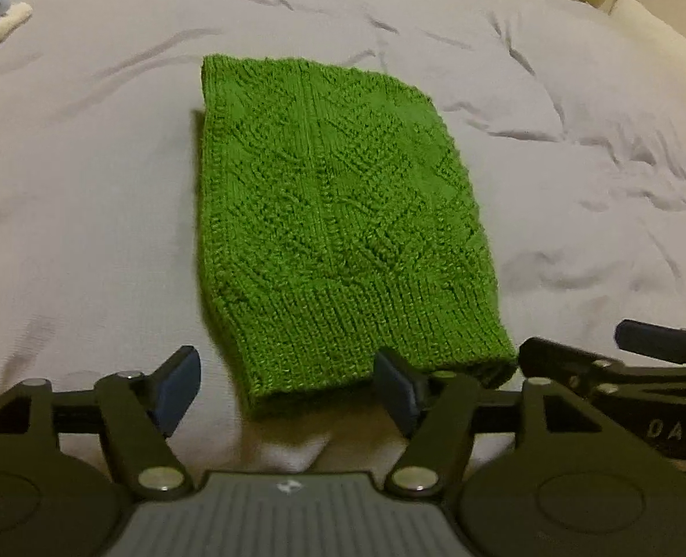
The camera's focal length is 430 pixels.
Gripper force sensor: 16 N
(1) Tell me the distance from the viewpoint to the grey sheet seen at 6,227. Report lengths in centimetres.
Solution: roughly 21.5 cm
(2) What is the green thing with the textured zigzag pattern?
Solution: A knitted garment
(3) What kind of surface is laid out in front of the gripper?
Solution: It is a soft surface covered by a wrinkled, pale grey sheet, like a bed.
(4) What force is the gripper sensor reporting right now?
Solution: The gripper force sensor reads 16 N.
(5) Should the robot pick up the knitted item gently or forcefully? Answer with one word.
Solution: Gently
